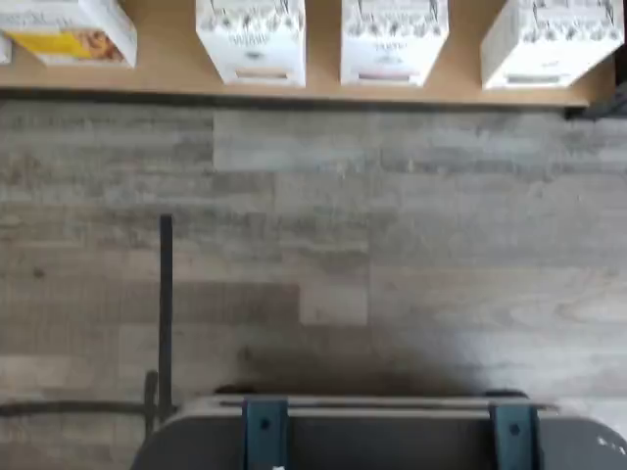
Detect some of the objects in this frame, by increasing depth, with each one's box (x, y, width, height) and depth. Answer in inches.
1. white cardboard box: [481, 0, 144, 89], 26.9 in
2. white cardboard box: [341, 0, 108, 86], 27.3 in
3. white cardboard box: [197, 0, 109, 86], 27.8 in
4. white cardboard box: [0, 0, 137, 67], 29.2 in
5. white cardboard box: [0, 34, 12, 31], 33.0 in

